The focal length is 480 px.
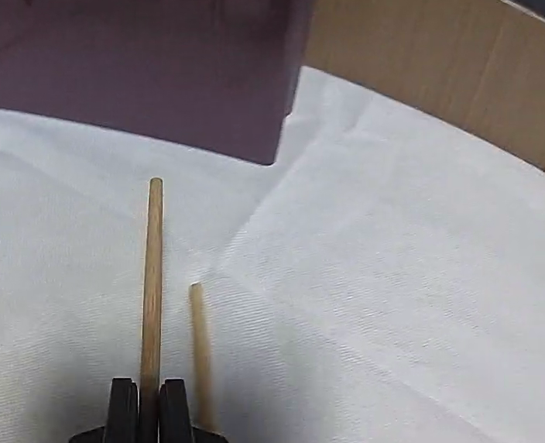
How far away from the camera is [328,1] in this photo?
28.4cm

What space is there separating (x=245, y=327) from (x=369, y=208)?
0.298 ft

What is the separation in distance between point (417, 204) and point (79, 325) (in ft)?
0.551

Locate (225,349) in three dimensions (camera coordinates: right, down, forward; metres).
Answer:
(-0.015, 0.044, 0.160)

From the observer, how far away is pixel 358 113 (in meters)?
0.283

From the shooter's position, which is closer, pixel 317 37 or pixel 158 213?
pixel 158 213

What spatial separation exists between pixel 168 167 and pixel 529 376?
0.189m

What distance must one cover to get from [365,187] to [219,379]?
126 mm

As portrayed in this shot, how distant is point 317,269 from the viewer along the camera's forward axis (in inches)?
7.60

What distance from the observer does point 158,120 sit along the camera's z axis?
0.737 ft

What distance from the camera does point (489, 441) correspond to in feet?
0.506

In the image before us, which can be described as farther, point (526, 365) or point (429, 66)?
point (429, 66)

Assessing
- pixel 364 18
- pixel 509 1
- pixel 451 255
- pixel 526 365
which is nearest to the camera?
pixel 526 365

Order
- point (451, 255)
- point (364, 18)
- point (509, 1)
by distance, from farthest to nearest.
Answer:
point (364, 18) → point (509, 1) → point (451, 255)

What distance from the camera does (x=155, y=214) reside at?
19.7 cm

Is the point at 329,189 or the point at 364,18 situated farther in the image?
the point at 364,18

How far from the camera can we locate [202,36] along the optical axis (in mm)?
187

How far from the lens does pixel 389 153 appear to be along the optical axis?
0.851 feet

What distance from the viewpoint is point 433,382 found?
167mm

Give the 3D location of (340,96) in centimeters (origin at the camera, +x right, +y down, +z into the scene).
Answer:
(4.5, -7.8, 29.3)

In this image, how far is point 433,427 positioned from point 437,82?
217mm

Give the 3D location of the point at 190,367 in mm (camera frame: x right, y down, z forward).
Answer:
(-26, 49, 153)

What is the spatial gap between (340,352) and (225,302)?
4.6 centimetres
